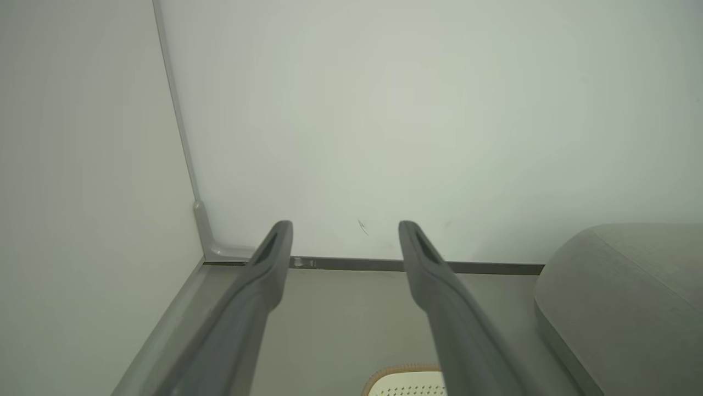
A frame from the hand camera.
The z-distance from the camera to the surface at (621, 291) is 48.5 centimetres.
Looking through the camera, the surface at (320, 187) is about 83.2 centimetres away.
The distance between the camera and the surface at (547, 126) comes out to 73.6 centimetres.
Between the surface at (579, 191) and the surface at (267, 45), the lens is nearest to the surface at (267, 45).
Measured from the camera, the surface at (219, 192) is 83.8 centimetres away.
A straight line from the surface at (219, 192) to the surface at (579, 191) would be 114.3 centimetres long.
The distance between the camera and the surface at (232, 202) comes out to 85.2 centimetres.
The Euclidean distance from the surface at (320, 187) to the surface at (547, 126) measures 67.8 centimetres.
